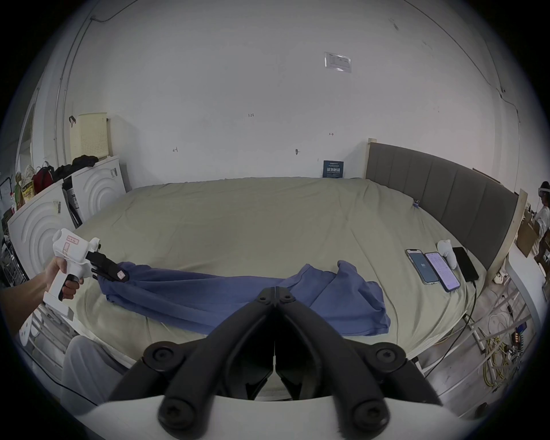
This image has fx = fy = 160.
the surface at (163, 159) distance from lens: 113.4 centimetres.
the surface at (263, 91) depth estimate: 95.3 centimetres.
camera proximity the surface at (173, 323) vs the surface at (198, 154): The surface at (173, 323).
